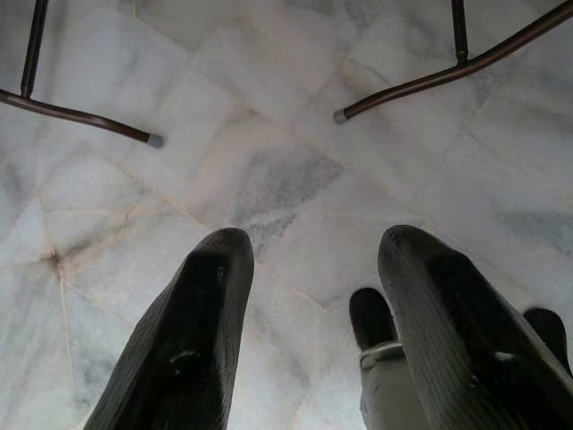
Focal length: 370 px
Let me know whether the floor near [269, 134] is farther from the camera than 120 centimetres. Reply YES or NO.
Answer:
NO
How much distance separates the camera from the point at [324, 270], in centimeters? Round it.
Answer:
68
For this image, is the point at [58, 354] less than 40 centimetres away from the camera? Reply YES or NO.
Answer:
NO
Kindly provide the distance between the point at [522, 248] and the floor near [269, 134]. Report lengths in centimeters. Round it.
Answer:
53
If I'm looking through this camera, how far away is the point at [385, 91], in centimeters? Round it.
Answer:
65
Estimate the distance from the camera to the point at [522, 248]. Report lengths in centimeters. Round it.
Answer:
67
